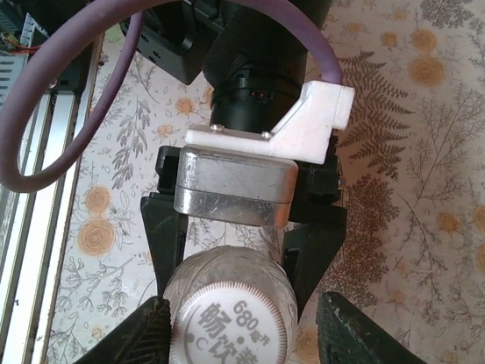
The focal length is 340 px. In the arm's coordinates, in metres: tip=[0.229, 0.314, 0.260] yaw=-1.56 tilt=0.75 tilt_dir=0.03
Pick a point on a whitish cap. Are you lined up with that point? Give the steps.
Whitish cap: pixel (231, 338)
Spot straight below the gripper: (244, 310)
Error right in the picture ≈ -0.003 m
Error up in the picture ≈ -0.007 m
Picture right, in the arm's axes = (cos(yaw), sin(yaw)) = (cos(-1.56), sin(-1.56)) = (0.011, -1.000)
Picture up, in the arm's axes = (-sin(yaw), cos(yaw)) = (1.000, 0.011)
Move = error right × picture right + error up × picture up = -0.003 × (0.011, -1.000) + (-0.007) × (1.000, 0.011) = (-0.007, 0.003) m
Goal = tip + move = (0.229, 0.314) + (-0.007, 0.003) = (0.222, 0.317) m
Distance to move = √((-0.007)² + 0.003²) = 0.008 m
Lined up (within 0.02 m)? 0.008 < 0.02, so yes
